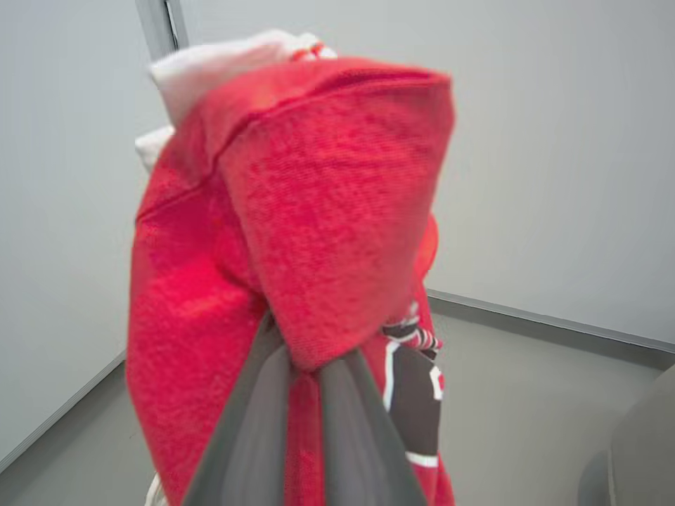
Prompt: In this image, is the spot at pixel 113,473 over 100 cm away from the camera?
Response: no

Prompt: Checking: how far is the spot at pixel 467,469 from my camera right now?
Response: 51.7 cm

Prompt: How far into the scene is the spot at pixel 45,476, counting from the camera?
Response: 49.0 cm

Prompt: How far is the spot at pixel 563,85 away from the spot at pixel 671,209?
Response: 22.4 cm

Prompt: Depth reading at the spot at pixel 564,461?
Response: 52.6 cm

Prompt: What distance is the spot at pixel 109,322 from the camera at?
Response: 55.6 cm

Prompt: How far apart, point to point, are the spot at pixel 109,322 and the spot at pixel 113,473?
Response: 24.1 cm

